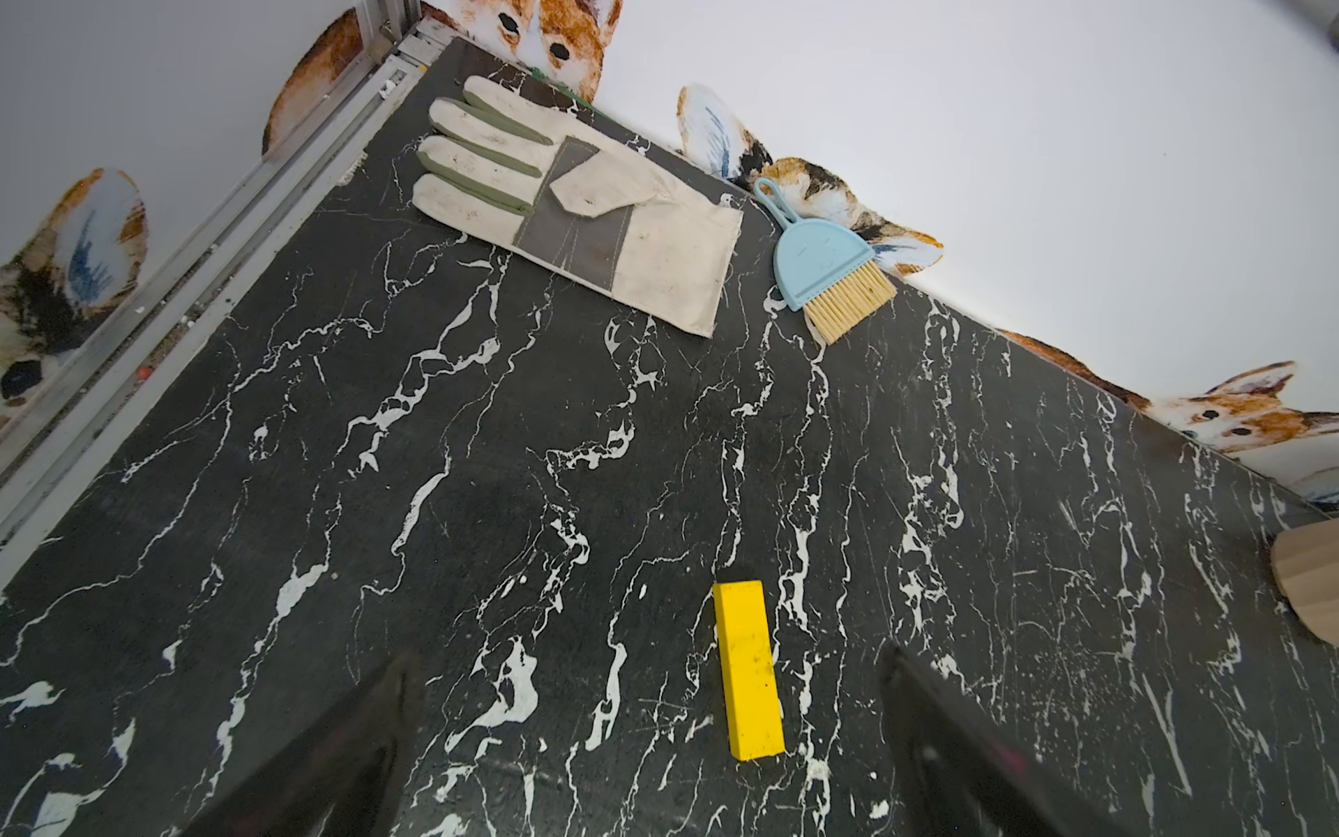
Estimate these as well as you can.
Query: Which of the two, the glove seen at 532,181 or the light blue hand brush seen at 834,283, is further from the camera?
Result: The light blue hand brush.
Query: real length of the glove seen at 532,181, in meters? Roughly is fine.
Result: Approximately 0.24 metres.
